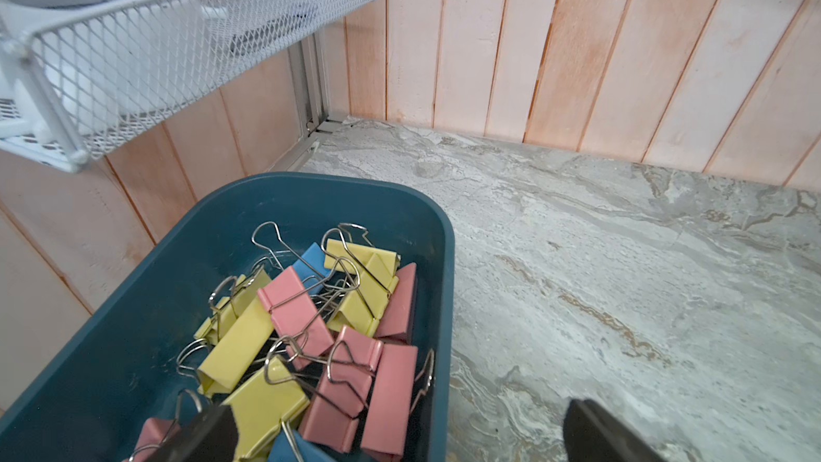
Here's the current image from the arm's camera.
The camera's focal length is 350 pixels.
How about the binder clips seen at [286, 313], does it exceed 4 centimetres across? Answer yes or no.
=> no
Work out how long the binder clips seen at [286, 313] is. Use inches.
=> ~2.0 inches
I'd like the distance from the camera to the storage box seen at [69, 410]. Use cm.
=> ~15.4 centimetres
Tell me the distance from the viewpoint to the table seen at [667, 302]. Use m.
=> ~0.248 metres
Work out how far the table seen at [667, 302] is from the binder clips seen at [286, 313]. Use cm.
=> ~26.0 centimetres
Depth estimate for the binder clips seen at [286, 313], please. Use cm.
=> ~20.9 centimetres
